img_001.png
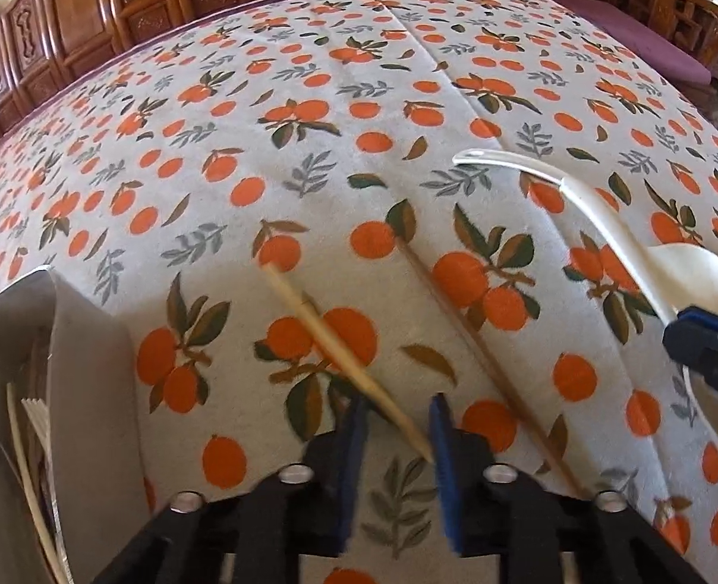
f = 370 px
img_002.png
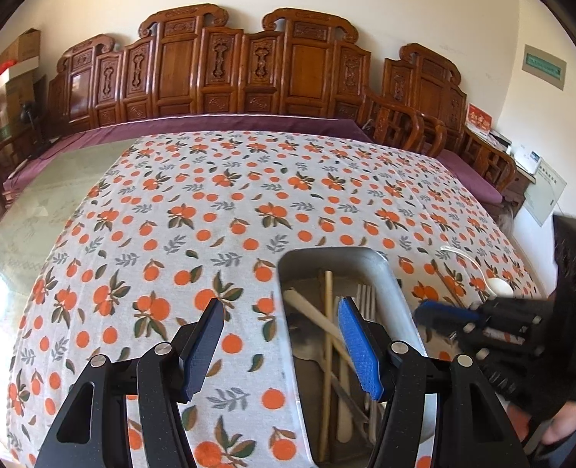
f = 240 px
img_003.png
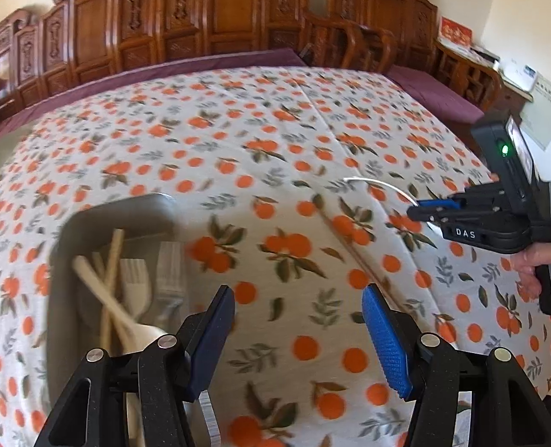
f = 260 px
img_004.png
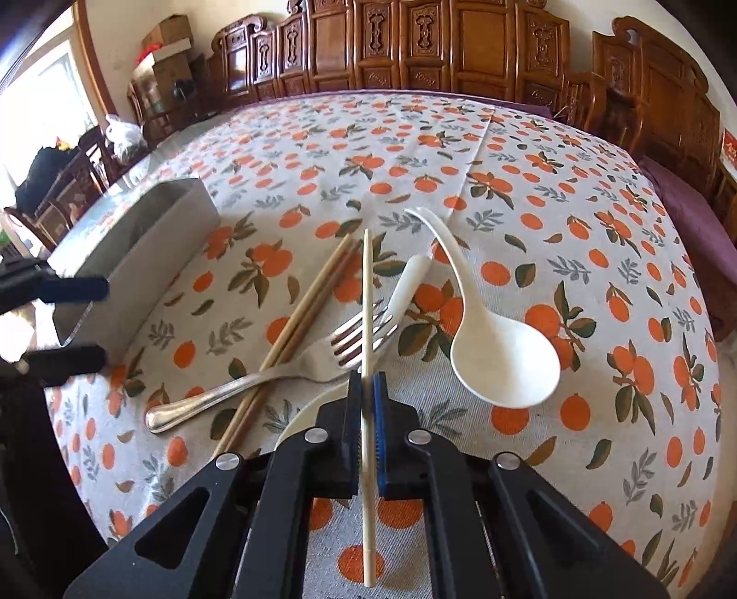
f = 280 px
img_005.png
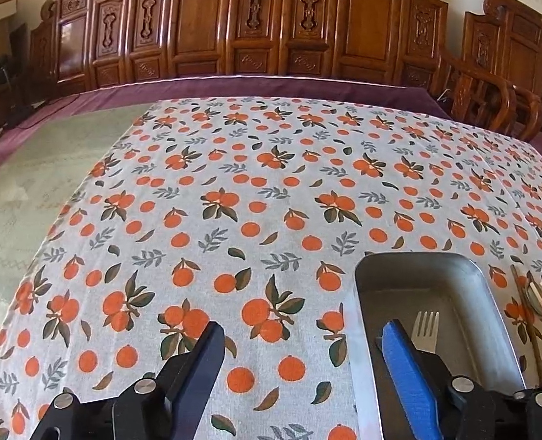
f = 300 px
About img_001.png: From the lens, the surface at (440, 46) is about 268 millimeters away.
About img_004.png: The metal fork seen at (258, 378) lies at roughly 147 millimeters from the camera.
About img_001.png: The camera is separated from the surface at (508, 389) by 125 millimeters.
